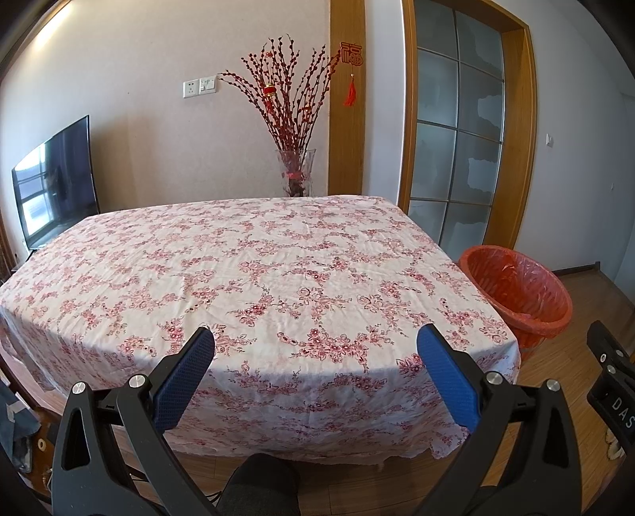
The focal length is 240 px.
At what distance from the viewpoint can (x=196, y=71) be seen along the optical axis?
78.2 centimetres

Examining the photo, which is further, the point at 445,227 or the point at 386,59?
the point at 445,227

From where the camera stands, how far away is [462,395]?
6.5 centimetres

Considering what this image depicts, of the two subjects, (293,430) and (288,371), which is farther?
(293,430)

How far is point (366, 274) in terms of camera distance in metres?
0.36

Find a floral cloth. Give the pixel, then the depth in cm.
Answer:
[254, 278], 34.5 cm

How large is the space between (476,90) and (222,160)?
1683 millimetres

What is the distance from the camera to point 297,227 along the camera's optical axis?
0.51 meters

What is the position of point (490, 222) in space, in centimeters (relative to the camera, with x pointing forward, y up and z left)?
(156.4, 28.2, -136.6)

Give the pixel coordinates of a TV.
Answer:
(56, 187)

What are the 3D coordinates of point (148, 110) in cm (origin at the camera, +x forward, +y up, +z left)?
(83.4, 73.2, 83.6)

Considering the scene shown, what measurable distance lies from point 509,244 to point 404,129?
3.843ft

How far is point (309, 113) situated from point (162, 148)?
78.4cm

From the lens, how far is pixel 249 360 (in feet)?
0.71

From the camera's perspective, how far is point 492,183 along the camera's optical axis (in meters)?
1.45

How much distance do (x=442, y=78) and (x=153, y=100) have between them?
5.451 feet

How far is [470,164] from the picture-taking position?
1383mm

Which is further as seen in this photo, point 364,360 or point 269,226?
point 269,226

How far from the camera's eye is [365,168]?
3.590 feet
